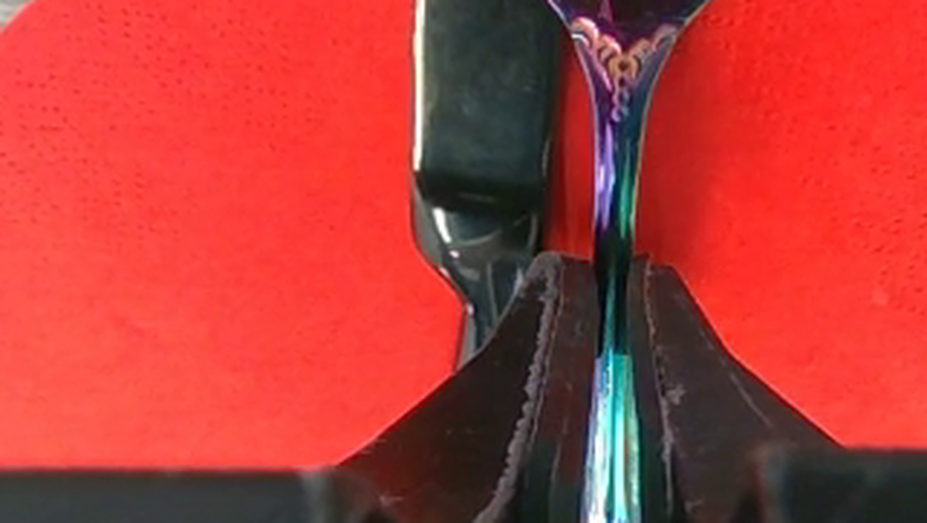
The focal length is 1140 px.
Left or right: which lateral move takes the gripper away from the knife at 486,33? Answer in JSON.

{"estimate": "right"}

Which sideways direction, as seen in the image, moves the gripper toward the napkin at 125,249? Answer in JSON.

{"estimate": "left"}

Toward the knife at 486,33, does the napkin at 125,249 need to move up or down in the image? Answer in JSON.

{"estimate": "up"}

